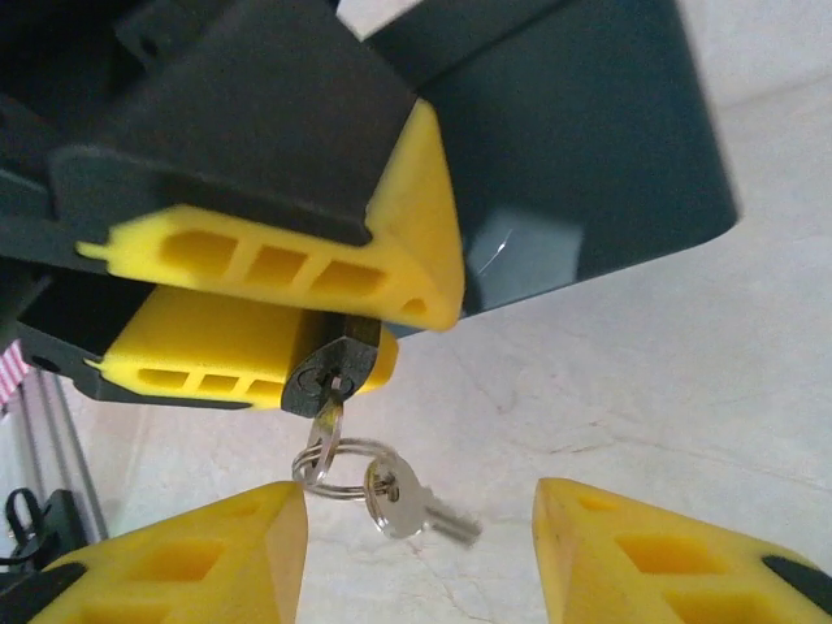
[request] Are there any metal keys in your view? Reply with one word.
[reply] Yes
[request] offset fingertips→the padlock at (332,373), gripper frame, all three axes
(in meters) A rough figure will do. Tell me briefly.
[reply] Head 0.02m left, 0.02m up and 0.02m forward.
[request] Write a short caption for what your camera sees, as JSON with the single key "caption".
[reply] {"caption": "A yellow-fingered gripper holds a black lock with keys dangling from a ring"}
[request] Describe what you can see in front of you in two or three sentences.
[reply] Another gripper with yellow and black fingers is holding a black lock, with one key in it and a second key hanging from a metal ring. Behind it is a dark blue-grey object with a flat surface, set against a pale, faintly veined background. The yellow tips of my own gripper show at the bottom of the view.
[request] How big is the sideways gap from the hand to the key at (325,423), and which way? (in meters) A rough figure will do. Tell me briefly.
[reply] Maybe 0.02m left.
